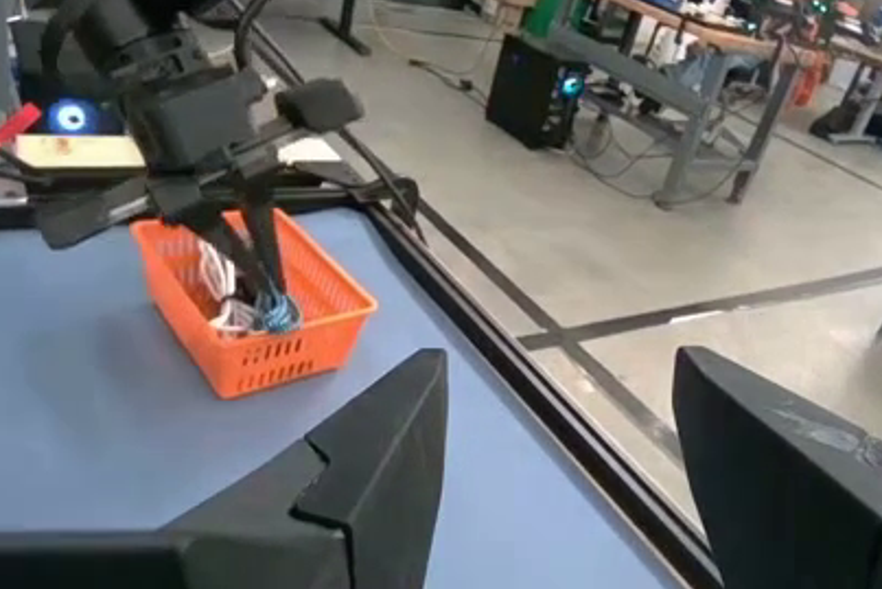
What's the lateral misalignment of the orange tray at (248, 364) relative to the jaws? Tell me briefly.
Something like 6.8 in left.
Moving forward 5.7 in along where it's aimed, does the hand stay short of the orange tray at (248, 364)? Return a boolean.
true
